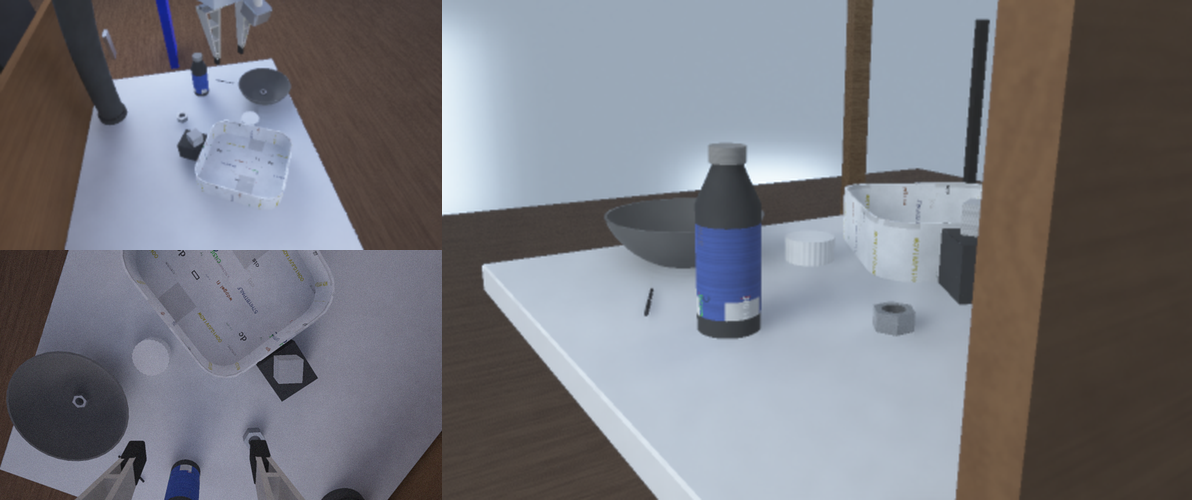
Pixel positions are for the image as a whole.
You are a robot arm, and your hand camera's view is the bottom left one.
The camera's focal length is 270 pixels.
From where the picture was taken, the box near (286, 388) is about 37.8 cm away.
In this image, the depth of the nut near (252, 433) is roughly 44.1 cm.
The camera sees the spot at pixel (115, 390) at a depth of 41.5 cm.
The bin near (232, 300) appears at a camera distance of 39.4 cm.
Comparing how far the cube near (288, 368) and the cap near (151, 356) are from the camera, the nearer is the cube.
In camera coordinates, the bowl near (56, 411) has a depth of 42.9 cm.
Depth comparison of the spot at pixel (85, 267) and the spot at pixel (11, 499): the farther is the spot at pixel (11, 499).
The distance separating the bin near (232, 300) and the nut near (252, 433) is roughly 21.3 cm.
